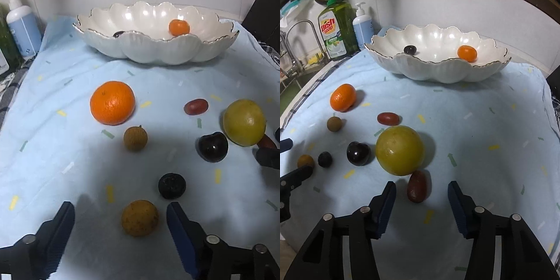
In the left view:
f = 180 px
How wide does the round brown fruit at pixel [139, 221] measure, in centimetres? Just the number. 2.6
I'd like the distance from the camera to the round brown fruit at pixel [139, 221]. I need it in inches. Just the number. 4.4
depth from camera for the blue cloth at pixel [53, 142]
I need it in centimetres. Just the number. 17.6
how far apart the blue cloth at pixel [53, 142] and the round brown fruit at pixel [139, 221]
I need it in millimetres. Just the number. 120
